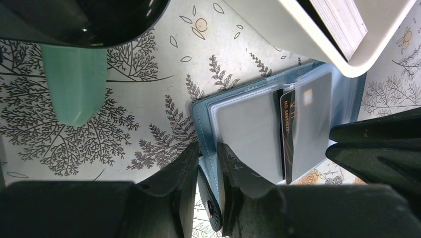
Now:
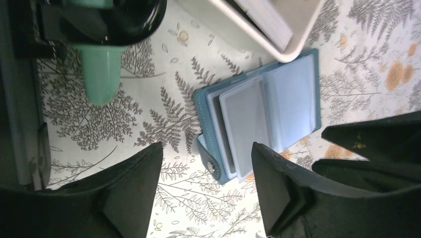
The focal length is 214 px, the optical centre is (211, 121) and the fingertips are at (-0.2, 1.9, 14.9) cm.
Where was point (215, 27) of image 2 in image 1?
[246, 14]
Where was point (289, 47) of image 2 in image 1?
[360, 53]
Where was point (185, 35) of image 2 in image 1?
[204, 24]
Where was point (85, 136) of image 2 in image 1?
[60, 159]
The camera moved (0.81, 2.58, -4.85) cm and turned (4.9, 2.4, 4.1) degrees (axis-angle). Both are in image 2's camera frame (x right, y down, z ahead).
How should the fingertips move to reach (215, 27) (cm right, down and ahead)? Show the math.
In image 1: (246, 14)
Lens distortion: small
Corrected for the turn = (246, 14) rotated by (-4.9, -2.4, -4.1) degrees = (229, 35)
Disparity in x = 229 - 215 = 14 px
Pixels from centre = 229 - 211 = 18 px
Depth = (focal length * move right - pixels from centre * move ahead) / disparity = (214 * 0.81 - 18 * (-4.85)) / 14 = (173.34 - (-87.3)) / 14 = 260.64 / 14 = 18.6 cm
Right of the camera = (x - centre x) * depth / focal length = (215 - 211) * 18.6 / 214 = 0.3 cm
Down from the camera = (y - centre y) * depth / focal length = (27 - 121) * 18.6 / 214 = -8.2 cm
From the fingertips = (right, down, depth) - fingertips = (0.3, -8.2, 18.6) - (-0.2, 1.9, 14.9) = (0.5, -10.1, 3.7) cm
Between the fingers? no
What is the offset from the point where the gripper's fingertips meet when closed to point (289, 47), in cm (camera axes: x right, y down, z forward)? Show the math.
In image 1: (360, 53)
Lens distortion: small
Corrected for the turn = (360, 53) rotated by (-4.9, -2.4, -4.1) degrees = (339, 65)
Disparity in x = 339 - 289 = 50 px
Pixels from centre = 339 - 211 = 128 px
Depth = (focal length * move right - pixels from centre * move ahead) / disparity = (214 * 0.81 - 128 * (-4.85)) / 50 = (173.34 - (-620.8)) / 50 = 794.14 / 50 = 15.9 cm
Right of the camera = (x - centre x) * depth / focal length = (289 - 211) * 15.9 / 214 = 5.8 cm
Down from the camera = (y - centre y) * depth / focal length = (47 - 121) * 15.9 / 214 = -5.5 cm
From the fingertips = (right, down, depth) - fingertips = (5.8, -5.5, 15.9) - (-0.2, 1.9, 14.9) = (6.0, -7.4, 1.0) cm
Between the fingers? no
